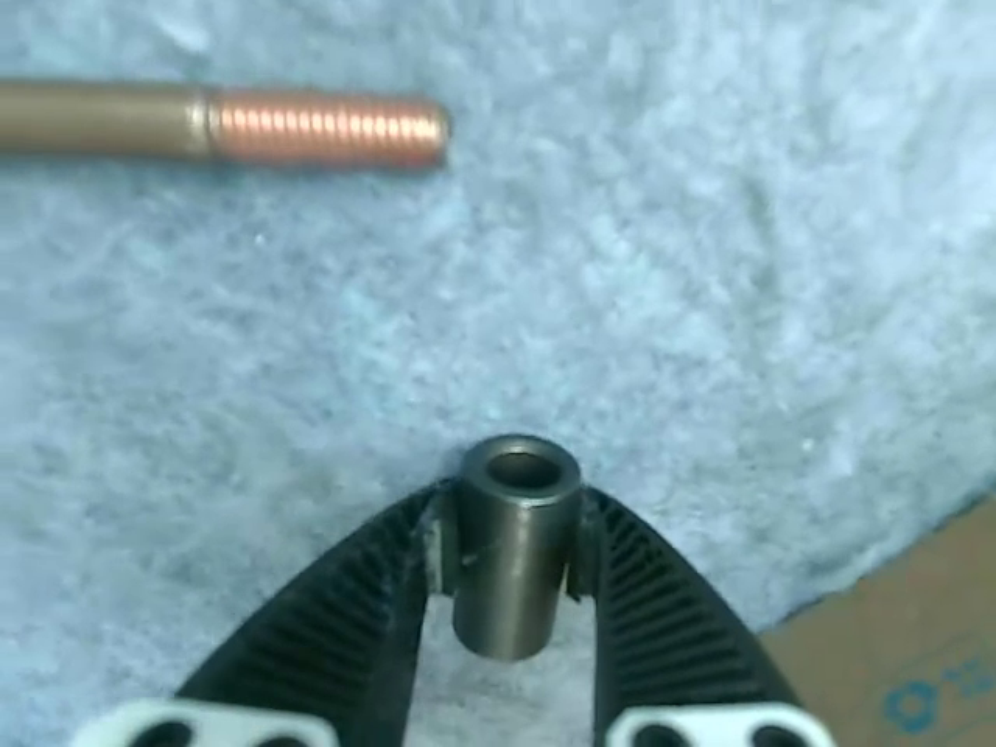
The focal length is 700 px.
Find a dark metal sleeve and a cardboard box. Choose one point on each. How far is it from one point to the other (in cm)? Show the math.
Dark metal sleeve: at (511, 537), depth: about 10.3 cm
Cardboard box: at (903, 662), depth: about 10.6 cm
Gap in the image plane: about 6.2 cm
Depth gap = 10.6 - 10.3 = 0.3 cm
Total distance = sqrt(gap in the image plane^2 + depth gap^2) = sqrt(6.2^2 + 0.3^2) = 6.2 cm
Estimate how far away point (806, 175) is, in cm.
8.9
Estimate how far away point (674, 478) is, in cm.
11.2
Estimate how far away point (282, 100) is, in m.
0.084
